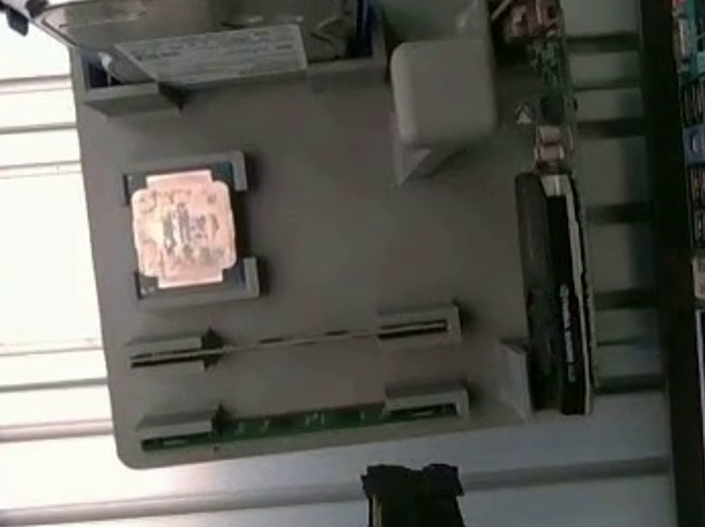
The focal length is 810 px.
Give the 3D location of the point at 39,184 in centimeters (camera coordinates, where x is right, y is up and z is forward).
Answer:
(-14.2, 3.6, 36.5)

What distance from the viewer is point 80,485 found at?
0.371 m

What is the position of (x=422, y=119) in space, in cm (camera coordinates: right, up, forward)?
(2.0, 4.0, 22.3)

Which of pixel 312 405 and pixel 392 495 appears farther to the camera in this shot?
pixel 312 405

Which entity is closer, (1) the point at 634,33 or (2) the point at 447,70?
(2) the point at 447,70

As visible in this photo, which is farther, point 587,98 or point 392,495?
point 587,98

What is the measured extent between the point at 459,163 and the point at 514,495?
153mm

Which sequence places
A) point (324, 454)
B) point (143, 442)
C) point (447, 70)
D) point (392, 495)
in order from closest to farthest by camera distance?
point (392, 495) → point (447, 70) → point (143, 442) → point (324, 454)

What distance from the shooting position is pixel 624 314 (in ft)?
1.201

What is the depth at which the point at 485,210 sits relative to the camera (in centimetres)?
35.5

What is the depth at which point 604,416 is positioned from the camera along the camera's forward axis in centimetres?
36.7

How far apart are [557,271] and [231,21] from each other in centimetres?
14.1

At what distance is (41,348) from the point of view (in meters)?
0.369

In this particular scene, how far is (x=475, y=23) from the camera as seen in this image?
33.2 centimetres

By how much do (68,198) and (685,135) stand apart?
275mm

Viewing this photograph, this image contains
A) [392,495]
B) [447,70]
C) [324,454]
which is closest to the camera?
[392,495]

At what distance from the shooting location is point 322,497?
1.210 ft

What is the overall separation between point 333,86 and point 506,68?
0.076 meters

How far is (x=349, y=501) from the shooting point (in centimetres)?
36.9

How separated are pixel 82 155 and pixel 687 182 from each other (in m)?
0.266

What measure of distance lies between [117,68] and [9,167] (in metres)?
0.103

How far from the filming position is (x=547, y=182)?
294 mm

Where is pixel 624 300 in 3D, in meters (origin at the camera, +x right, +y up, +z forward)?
(0.125, -0.017, 0.366)
